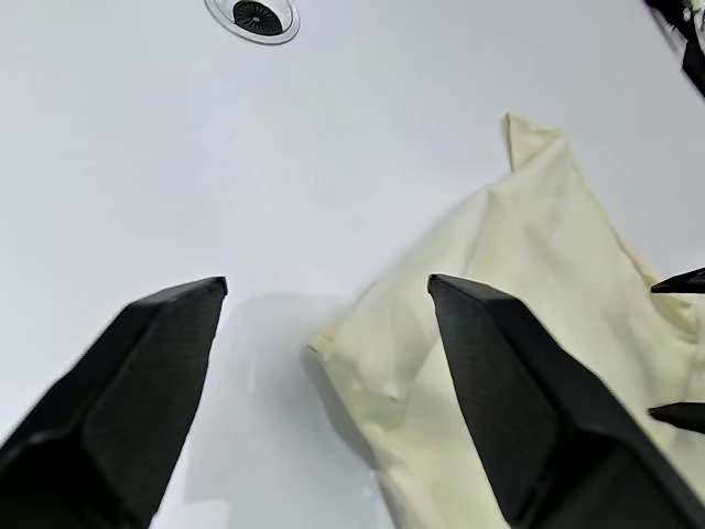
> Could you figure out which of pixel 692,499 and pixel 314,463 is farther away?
pixel 314,463
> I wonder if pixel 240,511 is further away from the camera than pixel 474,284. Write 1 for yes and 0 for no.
1
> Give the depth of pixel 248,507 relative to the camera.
134 mm
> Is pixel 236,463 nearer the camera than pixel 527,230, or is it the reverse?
pixel 236,463
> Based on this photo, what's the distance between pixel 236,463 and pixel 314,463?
34 mm
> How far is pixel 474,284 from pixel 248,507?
126 mm
